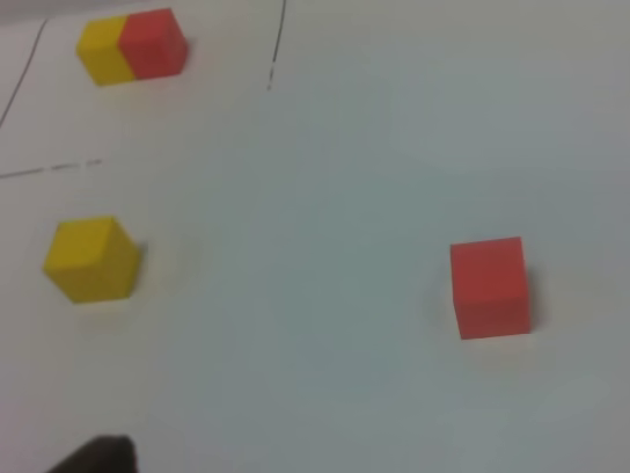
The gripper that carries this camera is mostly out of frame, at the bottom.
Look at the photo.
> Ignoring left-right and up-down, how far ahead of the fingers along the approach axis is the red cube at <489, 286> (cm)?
21.3 cm
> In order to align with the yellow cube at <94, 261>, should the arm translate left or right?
left
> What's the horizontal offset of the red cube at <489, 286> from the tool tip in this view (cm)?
5.5 cm right
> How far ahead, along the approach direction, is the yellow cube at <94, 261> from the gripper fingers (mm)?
271 mm
